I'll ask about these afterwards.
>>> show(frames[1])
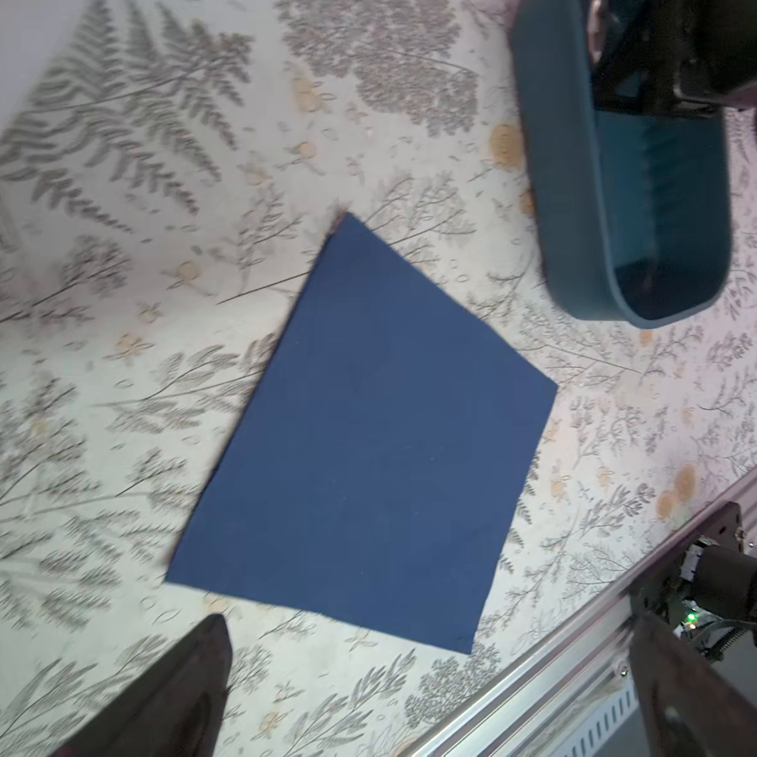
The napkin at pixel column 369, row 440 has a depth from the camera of 10 inches.
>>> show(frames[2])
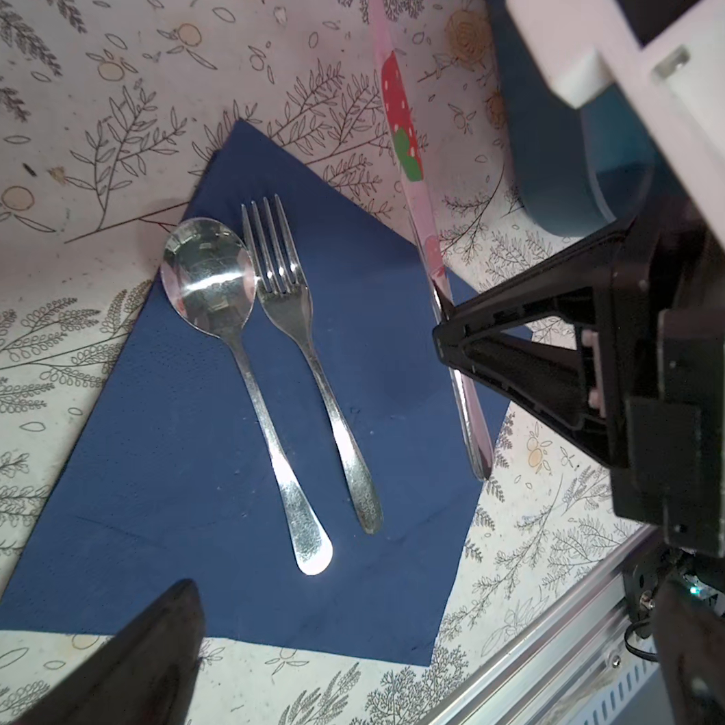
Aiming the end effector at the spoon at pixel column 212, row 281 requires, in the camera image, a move up.
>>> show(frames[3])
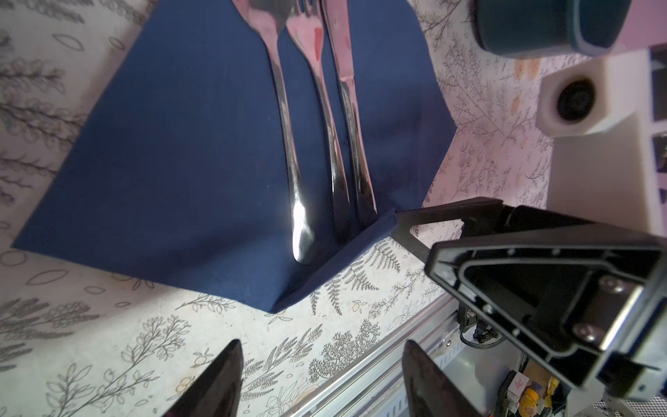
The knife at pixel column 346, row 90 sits 5 inches from the gripper's fingertips.
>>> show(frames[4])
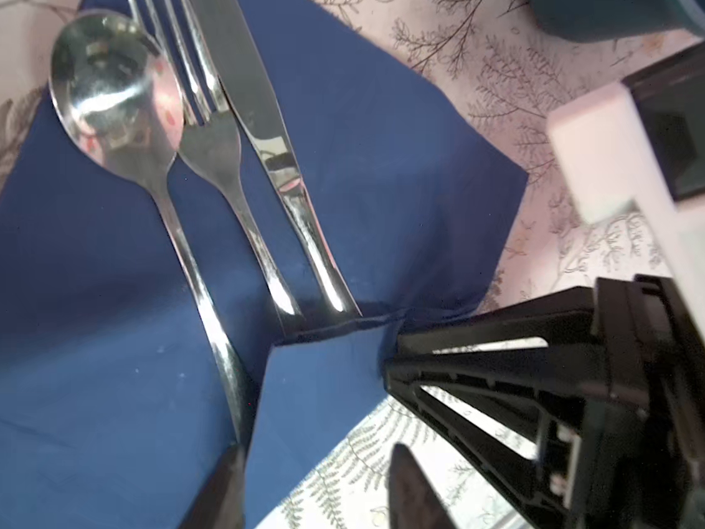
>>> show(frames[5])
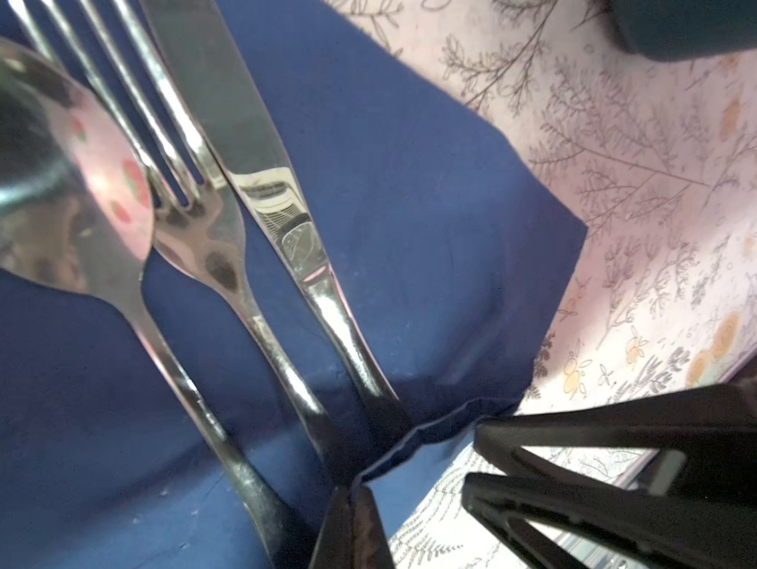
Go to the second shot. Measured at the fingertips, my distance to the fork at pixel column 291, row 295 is 6 inches.
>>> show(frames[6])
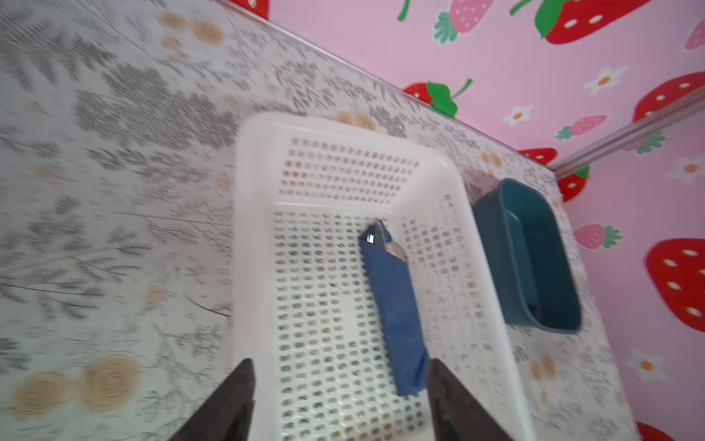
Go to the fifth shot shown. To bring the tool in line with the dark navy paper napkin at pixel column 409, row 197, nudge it right.
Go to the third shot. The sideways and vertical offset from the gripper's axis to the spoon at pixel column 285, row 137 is 1 inch to the left and 3 inches up.
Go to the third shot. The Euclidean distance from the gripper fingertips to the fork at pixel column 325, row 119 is 4 inches.
